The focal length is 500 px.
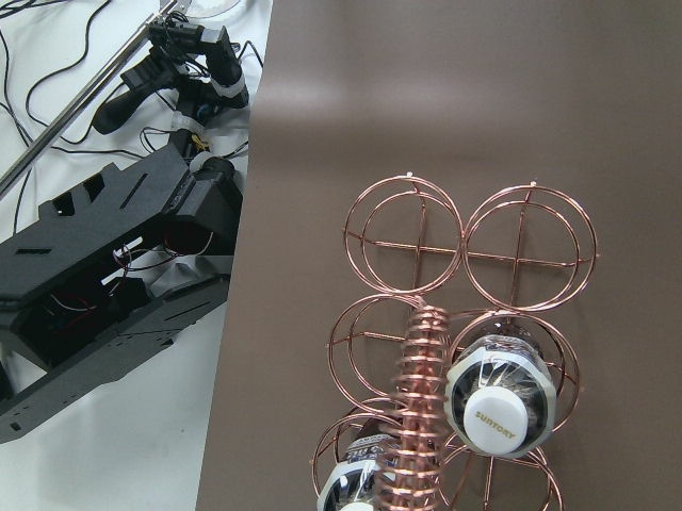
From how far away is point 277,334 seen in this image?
0.497 m

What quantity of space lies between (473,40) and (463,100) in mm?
59

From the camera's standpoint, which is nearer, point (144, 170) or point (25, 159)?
point (144, 170)

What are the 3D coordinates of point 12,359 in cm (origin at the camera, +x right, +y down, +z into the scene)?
(-46.1, 14.1, 69.1)

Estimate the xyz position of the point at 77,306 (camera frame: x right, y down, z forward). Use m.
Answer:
(-0.300, 0.054, 0.563)

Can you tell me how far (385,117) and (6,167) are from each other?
1.945ft

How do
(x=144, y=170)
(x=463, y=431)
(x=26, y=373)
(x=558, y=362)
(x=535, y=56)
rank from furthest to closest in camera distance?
(x=26, y=373) > (x=144, y=170) > (x=535, y=56) > (x=558, y=362) > (x=463, y=431)

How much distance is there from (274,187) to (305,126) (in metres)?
0.071

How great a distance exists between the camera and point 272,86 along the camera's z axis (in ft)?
1.711

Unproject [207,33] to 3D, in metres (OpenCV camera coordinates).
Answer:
(-0.146, -0.245, 0.539)

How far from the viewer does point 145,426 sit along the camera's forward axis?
63.9cm

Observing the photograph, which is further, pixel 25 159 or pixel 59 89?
pixel 59 89

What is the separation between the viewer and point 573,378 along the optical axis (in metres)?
0.425

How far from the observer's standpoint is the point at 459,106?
0.470 meters

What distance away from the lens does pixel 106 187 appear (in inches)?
21.54

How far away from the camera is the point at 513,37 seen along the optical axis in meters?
0.463

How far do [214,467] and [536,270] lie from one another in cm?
36.7

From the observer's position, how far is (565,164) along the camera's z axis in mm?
442

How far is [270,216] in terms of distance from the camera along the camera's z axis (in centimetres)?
51.0

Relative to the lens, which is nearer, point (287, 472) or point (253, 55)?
point (287, 472)

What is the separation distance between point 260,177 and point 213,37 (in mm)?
165

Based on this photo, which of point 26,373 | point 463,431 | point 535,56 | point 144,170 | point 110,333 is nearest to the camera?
point 463,431

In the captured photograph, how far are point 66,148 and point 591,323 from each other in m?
0.708
